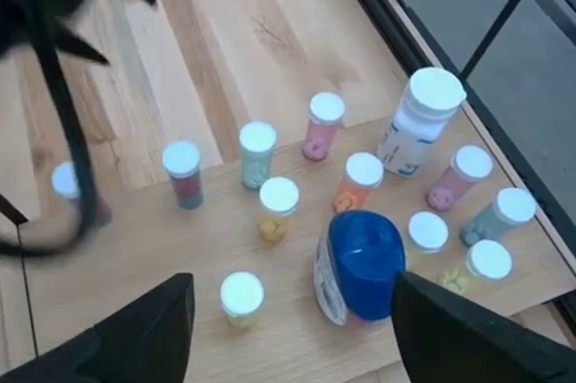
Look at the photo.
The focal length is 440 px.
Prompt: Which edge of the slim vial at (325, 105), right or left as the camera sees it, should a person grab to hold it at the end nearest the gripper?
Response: left

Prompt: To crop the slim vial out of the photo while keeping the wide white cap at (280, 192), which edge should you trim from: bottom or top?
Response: top

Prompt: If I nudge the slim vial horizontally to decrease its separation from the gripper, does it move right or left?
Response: left

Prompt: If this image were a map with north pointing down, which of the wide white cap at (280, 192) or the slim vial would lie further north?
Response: the wide white cap

